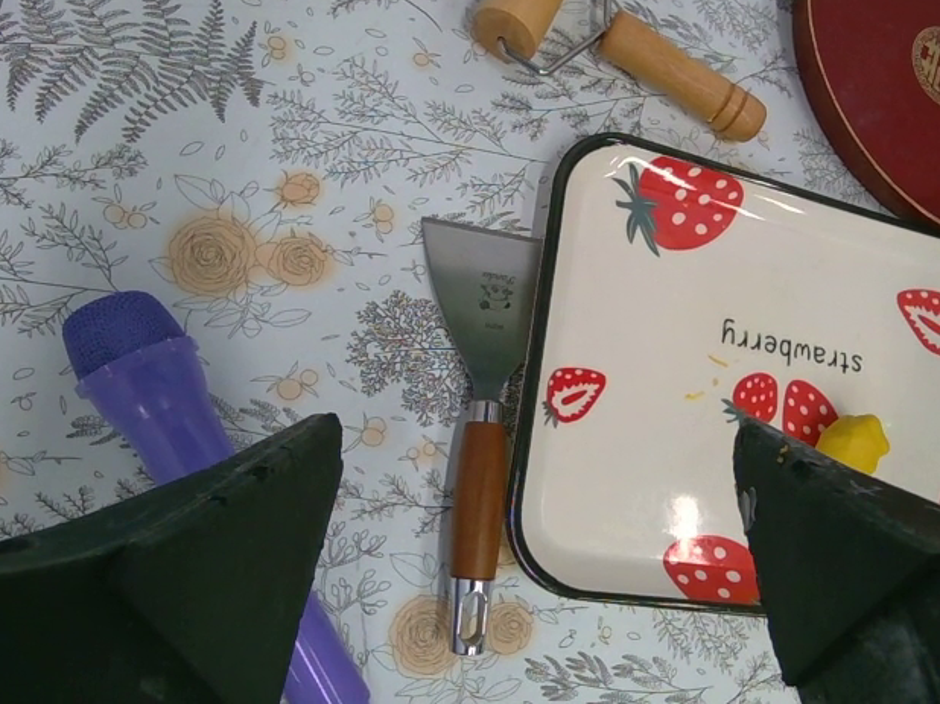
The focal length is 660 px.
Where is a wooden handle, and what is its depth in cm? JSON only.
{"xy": [635, 46], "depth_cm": 39.4}
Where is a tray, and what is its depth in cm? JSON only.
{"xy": [787, 274], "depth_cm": 42.7}
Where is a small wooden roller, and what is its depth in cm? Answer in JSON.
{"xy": [729, 102], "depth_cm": 40.5}
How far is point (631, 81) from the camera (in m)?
0.416
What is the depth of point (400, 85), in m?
0.368
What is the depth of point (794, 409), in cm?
41.2
